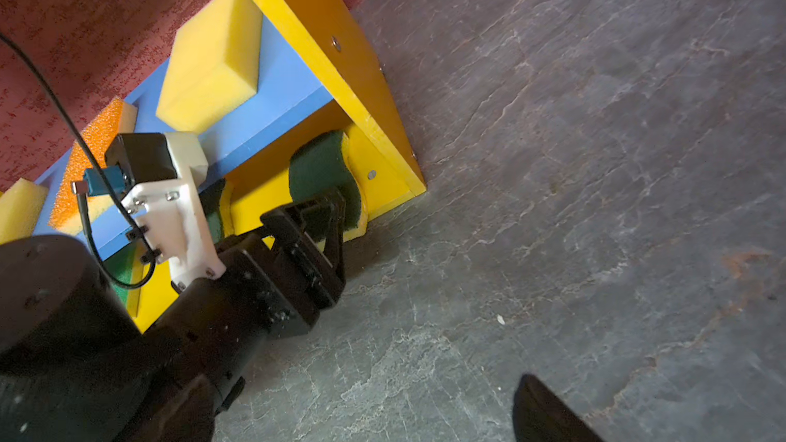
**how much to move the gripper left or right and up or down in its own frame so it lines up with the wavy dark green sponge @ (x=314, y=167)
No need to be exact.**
Left 45 mm, then down 36 mm.

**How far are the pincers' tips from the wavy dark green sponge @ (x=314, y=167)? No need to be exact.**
266 mm.

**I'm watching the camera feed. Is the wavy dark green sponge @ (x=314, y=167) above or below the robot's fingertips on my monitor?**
Above.

